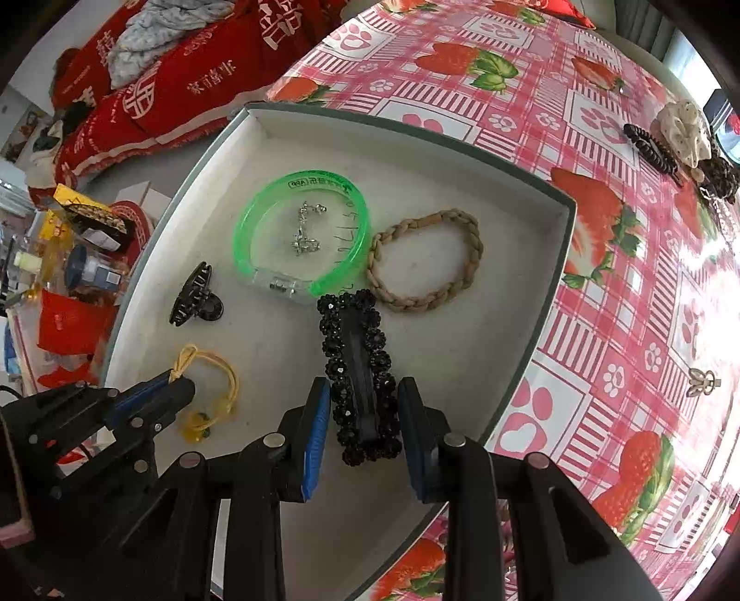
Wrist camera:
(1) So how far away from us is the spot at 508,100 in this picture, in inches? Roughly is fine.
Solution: ~6 inches
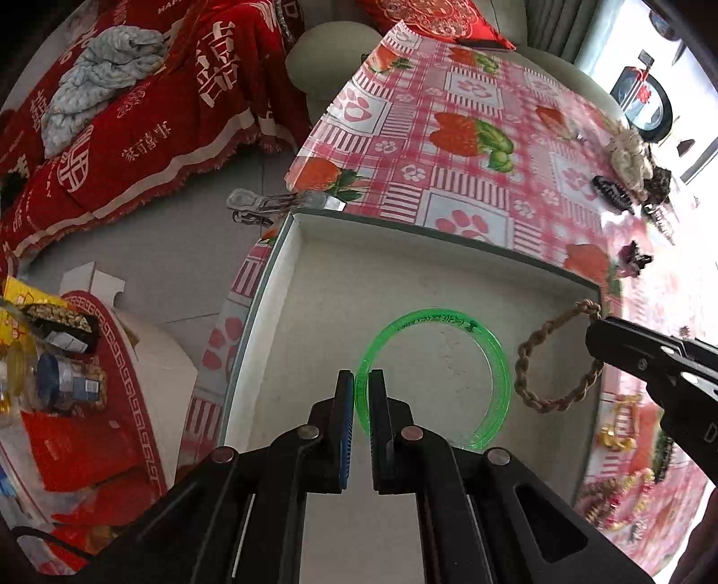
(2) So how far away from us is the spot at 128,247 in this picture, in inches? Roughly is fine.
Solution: ~32 inches
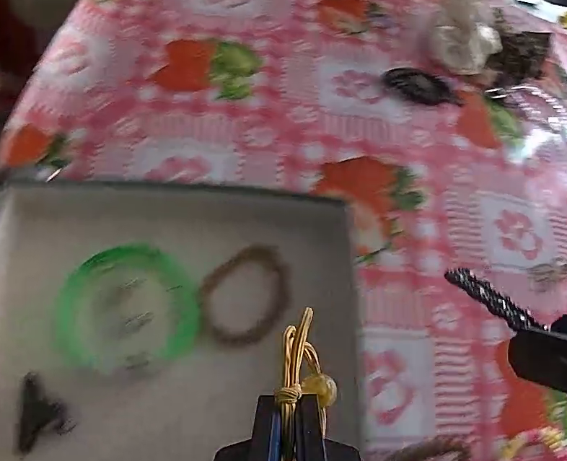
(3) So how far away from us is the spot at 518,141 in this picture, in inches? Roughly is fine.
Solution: ~15 inches
